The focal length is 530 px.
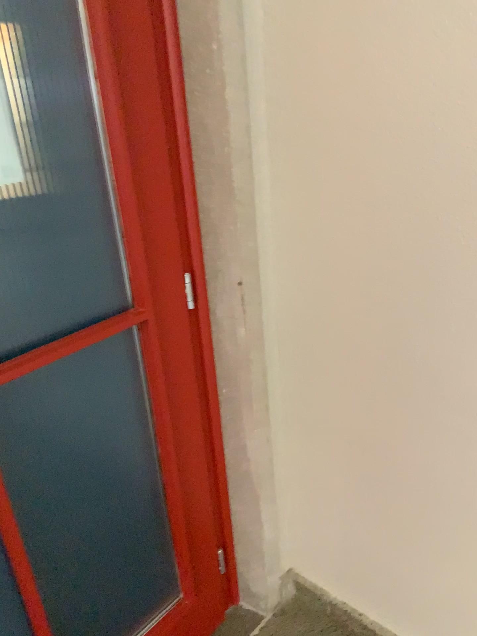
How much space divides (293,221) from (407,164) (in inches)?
12.1

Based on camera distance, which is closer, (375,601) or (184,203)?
(184,203)

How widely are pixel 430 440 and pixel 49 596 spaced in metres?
0.88

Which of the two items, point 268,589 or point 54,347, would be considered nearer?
point 54,347

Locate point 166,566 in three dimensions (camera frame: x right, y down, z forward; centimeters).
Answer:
(-19, 68, 141)

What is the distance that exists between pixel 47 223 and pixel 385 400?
0.84 m

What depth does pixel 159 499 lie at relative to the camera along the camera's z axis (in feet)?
4.36

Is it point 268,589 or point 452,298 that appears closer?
point 452,298

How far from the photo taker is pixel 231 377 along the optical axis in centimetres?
133

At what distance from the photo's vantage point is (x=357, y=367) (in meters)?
1.27

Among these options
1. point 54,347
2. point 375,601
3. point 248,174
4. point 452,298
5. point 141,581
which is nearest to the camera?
point 54,347

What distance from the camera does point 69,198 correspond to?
1030mm

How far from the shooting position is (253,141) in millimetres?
1203

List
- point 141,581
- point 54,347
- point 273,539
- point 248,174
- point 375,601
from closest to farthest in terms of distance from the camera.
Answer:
1. point 54,347
2. point 248,174
3. point 141,581
4. point 375,601
5. point 273,539

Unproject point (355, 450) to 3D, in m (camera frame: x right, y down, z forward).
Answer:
(0.30, 0.36, 1.37)

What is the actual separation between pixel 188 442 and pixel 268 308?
1.33 feet

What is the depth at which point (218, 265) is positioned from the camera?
1.23m

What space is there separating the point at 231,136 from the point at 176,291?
14.2 inches

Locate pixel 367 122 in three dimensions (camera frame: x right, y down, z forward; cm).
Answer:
(26, -37, 105)

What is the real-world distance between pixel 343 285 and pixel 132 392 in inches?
21.5

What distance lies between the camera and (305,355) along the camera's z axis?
1.37 m

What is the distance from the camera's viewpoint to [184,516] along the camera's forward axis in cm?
143

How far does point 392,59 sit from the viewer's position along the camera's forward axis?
97 cm
